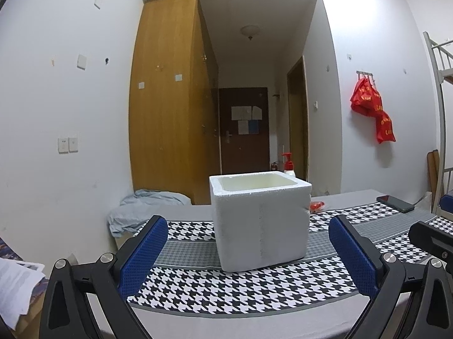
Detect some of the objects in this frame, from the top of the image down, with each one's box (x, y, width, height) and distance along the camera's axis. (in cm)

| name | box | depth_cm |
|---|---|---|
| white ceiling lamp | [240, 25, 20, 16] | 236.9 |
| brown door | [287, 58, 21, 122] | 281.4 |
| red plastic bag | [350, 77, 33, 41] | 133.9 |
| brown door | [219, 88, 51, 86] | 412.0 |
| white paper sheet | [251, 106, 12, 14] | 405.5 |
| white paper sheet | [231, 106, 21, 15] | 404.0 |
| red plastic bag | [376, 111, 20, 33] | 142.1 |
| white paper sheet | [238, 120, 11, 15] | 407.5 |
| white styrofoam box | [210, 171, 102, 101] | 32.2 |
| light blue cloth | [108, 189, 84, 49] | 120.5 |
| black smartphone | [377, 195, 38, 18] | 50.1 |
| red plastic wrapper | [310, 201, 15, 12] | 59.7 |

